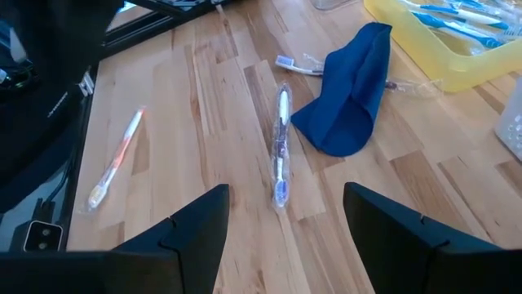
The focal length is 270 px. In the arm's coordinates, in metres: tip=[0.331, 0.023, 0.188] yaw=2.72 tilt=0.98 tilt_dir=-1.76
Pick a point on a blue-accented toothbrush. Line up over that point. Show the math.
Blue-accented toothbrush: at (452, 28)
Where the gripper would land: (340, 268)
Gap right in the picture ≈ 0.187 m
Gap up in the picture ≈ 0.271 m
Picture right, in the arm's axes = (cos(yaw), sin(yaw)) = (cos(2.72), sin(2.72)) = (-0.912, 0.409)
Picture up, in the arm's axes = (-sin(yaw), cos(yaw)) = (-0.409, -0.912)
Move = gap right · picture right + gap up · picture up = 0.187 · (-0.912, 0.409) + 0.271 · (-0.409, -0.912) = (-0.281, -0.171) m
New position = tip + move = (0.331, 0.023) + (-0.281, -0.171) = (0.050, -0.148) m
Distance to move = √((-0.281)² + (-0.171)²) = 0.329 m
Lined up before the move (within 0.02 m)? 0.329 ≥ 0.02, so no
